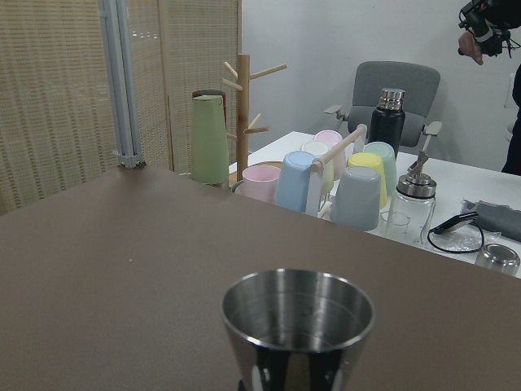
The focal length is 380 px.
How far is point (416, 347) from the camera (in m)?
0.346
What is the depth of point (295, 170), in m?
0.587
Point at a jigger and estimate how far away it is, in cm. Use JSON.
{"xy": [299, 325], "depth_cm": 23.6}
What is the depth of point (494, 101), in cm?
196.9
